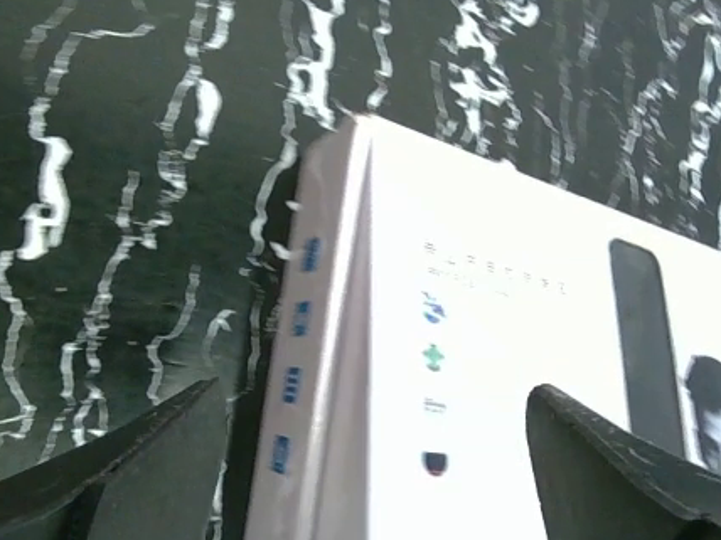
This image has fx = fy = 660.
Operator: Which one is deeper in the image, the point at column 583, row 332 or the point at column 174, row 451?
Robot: the point at column 583, row 332
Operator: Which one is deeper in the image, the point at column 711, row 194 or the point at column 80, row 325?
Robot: the point at column 711, row 194
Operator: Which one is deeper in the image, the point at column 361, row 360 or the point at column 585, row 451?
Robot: the point at column 361, row 360
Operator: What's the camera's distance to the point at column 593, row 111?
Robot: 44.7 cm
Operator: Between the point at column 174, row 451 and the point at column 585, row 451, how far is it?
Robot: 6.9 cm
